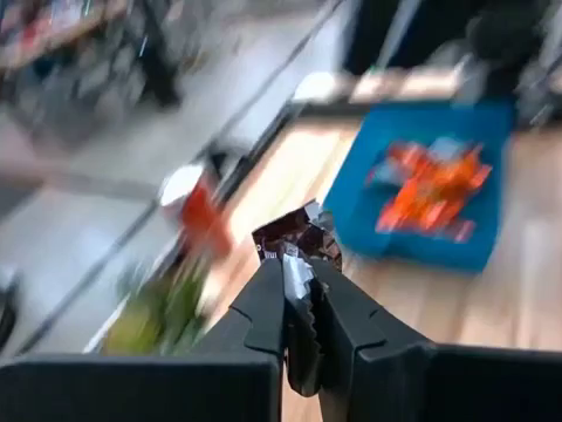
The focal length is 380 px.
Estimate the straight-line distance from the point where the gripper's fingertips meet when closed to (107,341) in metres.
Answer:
0.333

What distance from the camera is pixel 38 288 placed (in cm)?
192.5

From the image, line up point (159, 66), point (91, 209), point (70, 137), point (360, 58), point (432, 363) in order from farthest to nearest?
point (70, 137)
point (159, 66)
point (91, 209)
point (360, 58)
point (432, 363)

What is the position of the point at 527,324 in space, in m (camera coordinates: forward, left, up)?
(0.367, -0.232, -0.107)

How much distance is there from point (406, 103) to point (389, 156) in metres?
0.173

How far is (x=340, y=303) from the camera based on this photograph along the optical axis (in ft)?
0.260

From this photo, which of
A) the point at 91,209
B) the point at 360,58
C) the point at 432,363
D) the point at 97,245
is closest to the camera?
the point at 432,363

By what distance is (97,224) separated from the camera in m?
2.261

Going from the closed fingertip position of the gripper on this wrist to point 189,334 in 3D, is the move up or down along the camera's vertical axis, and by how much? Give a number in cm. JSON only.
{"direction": "down", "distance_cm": 10.2}

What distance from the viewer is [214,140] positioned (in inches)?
107.65

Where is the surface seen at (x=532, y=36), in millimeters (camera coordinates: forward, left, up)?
(492, -314, 218)

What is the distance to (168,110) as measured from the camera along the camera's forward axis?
11.159 feet

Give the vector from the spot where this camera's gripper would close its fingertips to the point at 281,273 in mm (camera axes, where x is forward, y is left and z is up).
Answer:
(-16, 4, 5)

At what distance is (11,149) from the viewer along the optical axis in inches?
143.11

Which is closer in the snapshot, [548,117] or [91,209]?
[548,117]

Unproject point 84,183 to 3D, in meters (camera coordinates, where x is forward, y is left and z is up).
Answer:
(2.720, 1.451, 0.204)

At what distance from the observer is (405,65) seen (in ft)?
0.579

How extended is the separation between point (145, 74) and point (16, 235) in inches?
64.17

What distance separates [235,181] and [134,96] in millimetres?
3742

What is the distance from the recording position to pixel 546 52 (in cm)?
51.1

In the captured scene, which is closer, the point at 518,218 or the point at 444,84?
the point at 518,218

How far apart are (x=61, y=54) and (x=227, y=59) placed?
1.605m

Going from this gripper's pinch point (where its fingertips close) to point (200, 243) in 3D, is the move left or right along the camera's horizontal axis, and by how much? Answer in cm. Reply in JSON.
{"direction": "left", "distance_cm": 10.9}

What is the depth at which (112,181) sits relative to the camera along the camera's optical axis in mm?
2646

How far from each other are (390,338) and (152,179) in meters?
2.617

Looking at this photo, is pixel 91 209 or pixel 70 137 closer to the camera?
pixel 91 209

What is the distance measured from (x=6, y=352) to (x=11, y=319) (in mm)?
186
